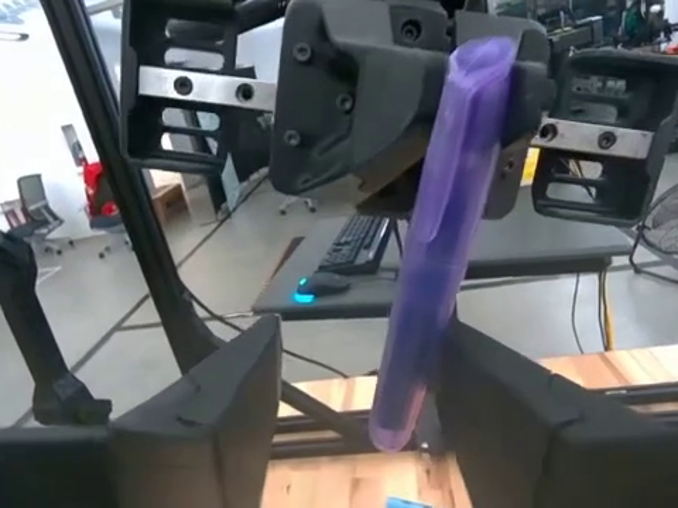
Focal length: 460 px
Question: In the wrist image, what vertical offset does the purple marker near [464, 148] have from the end effector's pointing axis?
Answer: 4.6 cm up

Question: Tell me the sideways distance I'd have to cover to line up with the purple marker near [464, 148].
Answer: 1.5 cm to the right

